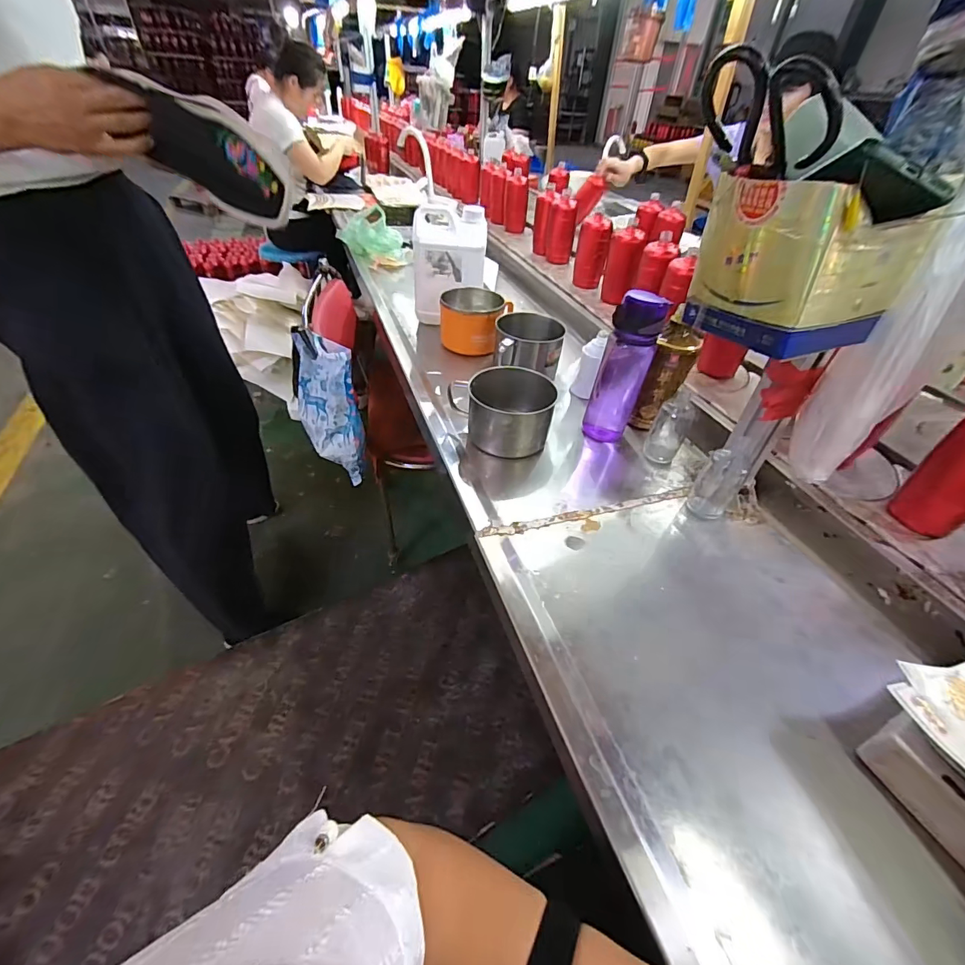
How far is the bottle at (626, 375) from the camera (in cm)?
67.4
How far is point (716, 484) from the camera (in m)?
0.602
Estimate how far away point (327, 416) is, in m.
0.849
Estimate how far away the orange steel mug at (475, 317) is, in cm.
94.1
